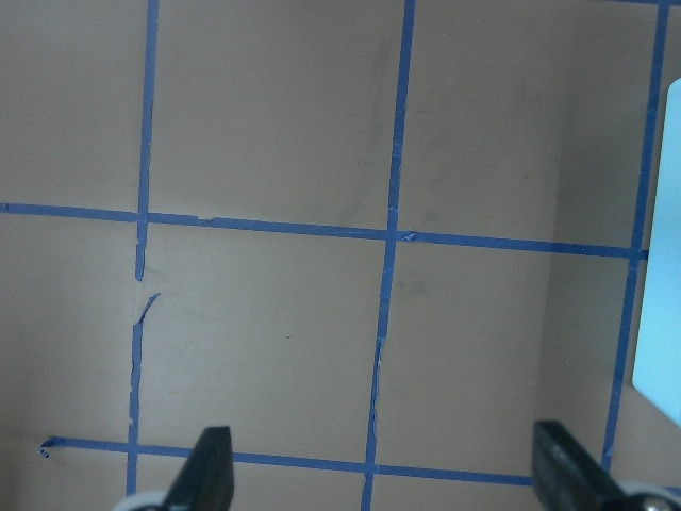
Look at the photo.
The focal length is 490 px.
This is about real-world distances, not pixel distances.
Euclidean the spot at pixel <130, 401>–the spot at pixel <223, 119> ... 0.304 metres
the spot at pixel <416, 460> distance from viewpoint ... 0.508 metres
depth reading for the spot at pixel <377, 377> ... 0.500 metres
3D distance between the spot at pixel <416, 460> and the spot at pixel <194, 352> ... 0.254 metres
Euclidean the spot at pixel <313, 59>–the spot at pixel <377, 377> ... 0.320 metres
